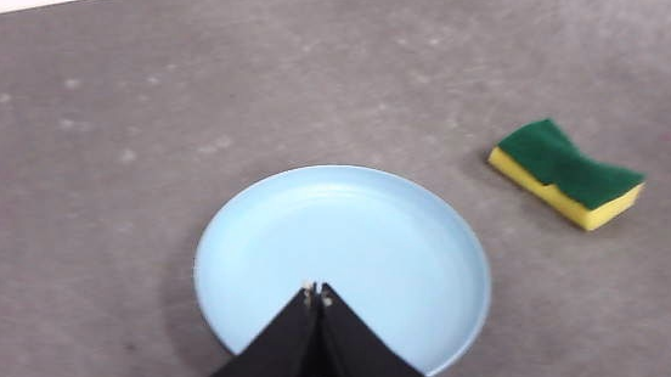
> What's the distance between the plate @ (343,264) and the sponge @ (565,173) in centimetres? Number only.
20.0
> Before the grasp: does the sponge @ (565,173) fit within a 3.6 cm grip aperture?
nope
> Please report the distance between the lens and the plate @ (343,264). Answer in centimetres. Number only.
41.0
